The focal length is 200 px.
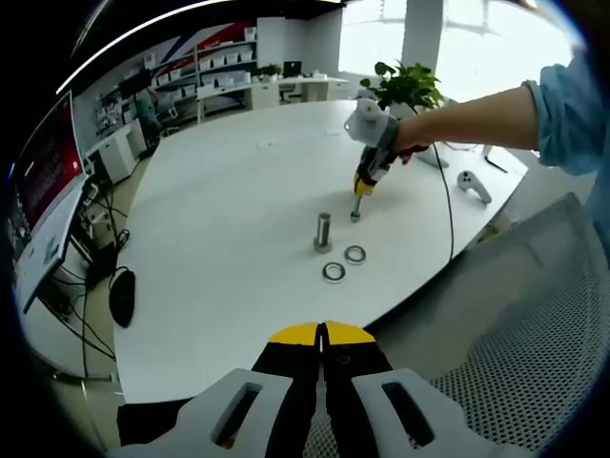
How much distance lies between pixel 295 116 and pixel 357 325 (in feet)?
3.036

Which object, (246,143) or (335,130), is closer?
(246,143)

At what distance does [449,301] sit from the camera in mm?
262

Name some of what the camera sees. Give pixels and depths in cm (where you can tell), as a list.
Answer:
- white table (219,210): 39.7 cm
- potted plant (410,86): 67.9 cm
- monitor (48,181)

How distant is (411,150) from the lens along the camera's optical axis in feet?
1.090

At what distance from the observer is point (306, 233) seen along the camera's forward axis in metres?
0.358

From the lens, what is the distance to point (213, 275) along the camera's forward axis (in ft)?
0.964

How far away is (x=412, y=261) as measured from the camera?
319 millimetres

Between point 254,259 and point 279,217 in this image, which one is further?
point 279,217

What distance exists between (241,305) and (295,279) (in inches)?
3.61

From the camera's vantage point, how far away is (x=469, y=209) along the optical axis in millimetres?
424

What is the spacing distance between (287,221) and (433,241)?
0.288 meters

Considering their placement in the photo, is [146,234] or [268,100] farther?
[268,100]

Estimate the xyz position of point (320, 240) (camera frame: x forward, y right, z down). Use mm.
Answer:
(319, 6, 16)

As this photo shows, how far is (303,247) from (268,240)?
0.209ft

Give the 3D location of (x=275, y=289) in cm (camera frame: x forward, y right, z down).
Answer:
(28.4, -6.0, 8.7)

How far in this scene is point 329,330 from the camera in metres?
0.092

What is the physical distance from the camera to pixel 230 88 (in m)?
2.375
